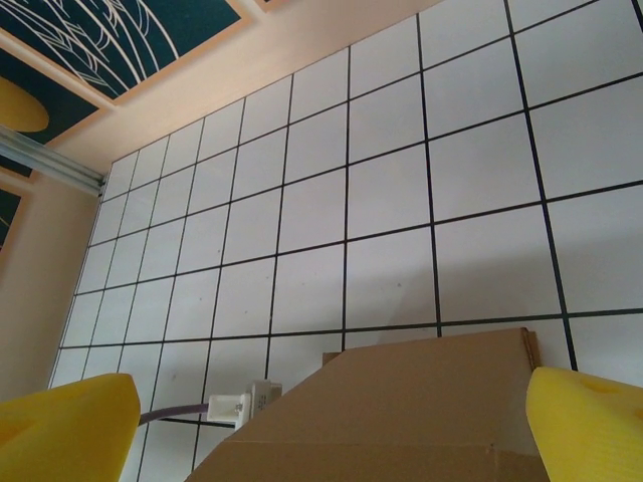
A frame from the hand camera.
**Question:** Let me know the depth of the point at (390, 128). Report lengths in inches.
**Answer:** 18.4 in

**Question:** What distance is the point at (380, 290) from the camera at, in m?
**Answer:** 0.403 m

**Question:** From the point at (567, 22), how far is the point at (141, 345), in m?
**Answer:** 0.665 m

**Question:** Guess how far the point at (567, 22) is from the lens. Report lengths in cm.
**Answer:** 38.7 cm

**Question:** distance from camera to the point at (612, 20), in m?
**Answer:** 0.364 m

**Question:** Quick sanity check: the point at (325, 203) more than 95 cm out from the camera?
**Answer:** no

